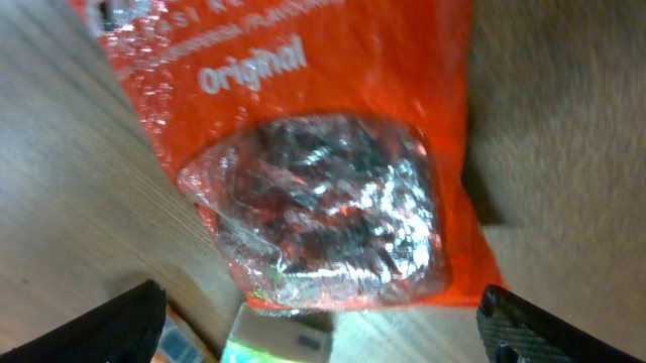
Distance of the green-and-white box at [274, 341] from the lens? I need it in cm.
16.8 cm
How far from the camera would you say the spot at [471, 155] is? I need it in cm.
11.7 cm
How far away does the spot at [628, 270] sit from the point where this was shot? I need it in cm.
12.7 cm
